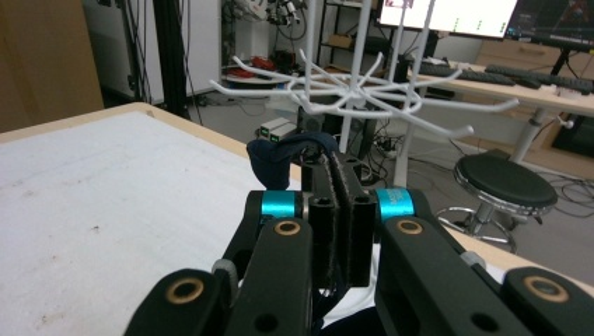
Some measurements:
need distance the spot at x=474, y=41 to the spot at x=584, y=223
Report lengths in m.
Around 1.351 meters.

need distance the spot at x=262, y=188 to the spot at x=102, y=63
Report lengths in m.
Around 2.219 meters.

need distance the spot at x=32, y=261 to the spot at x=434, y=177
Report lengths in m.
Around 1.989 meters.

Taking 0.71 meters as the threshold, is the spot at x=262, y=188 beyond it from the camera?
No.

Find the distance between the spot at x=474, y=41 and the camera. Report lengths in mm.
It's roughly 2169 millimeters from the lens.

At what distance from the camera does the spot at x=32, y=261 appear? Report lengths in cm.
Approximately 31.1 centimeters.

